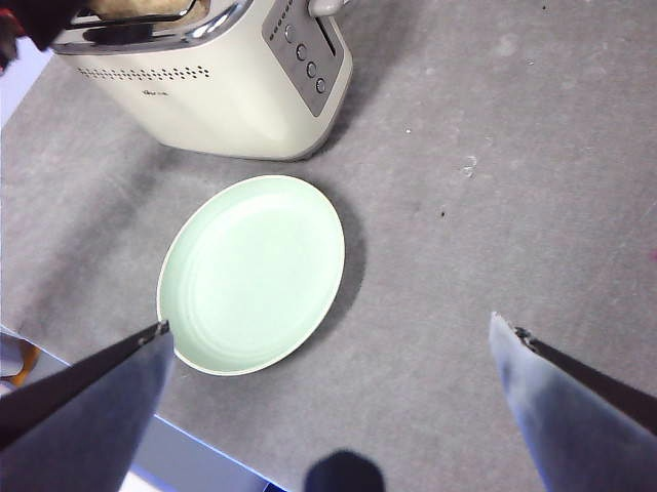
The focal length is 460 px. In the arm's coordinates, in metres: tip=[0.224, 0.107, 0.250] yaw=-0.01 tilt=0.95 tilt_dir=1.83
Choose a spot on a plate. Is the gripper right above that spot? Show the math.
Plate: at (258, 271)
Going straight down, the gripper lands at: (449, 441)
Gap right in the image ≈ -0.165 m
Gap up in the image ≈ 0.158 m
Image right, in the arm's axes = (cos(yaw), sin(yaw)) = (cos(-0.01), sin(-0.01)) = (1.000, -0.010)
Image up, in the arm's axes = (-sin(yaw), cos(yaw)) = (0.010, 1.000)
Move = gap right × image right + gap up × image up = -0.165 × (1.000, -0.010) + 0.158 × (0.010, 1.000) = (-0.163, 0.160) m
New position = tip + move = (0.224, 0.107) + (-0.163, 0.160) = (0.061, 0.267) m
Length of the move = √((-0.163)² + 0.160²) = 0.228 m
Lined up (within 0.02 m)? 0.228 ≥ 0.02, so no
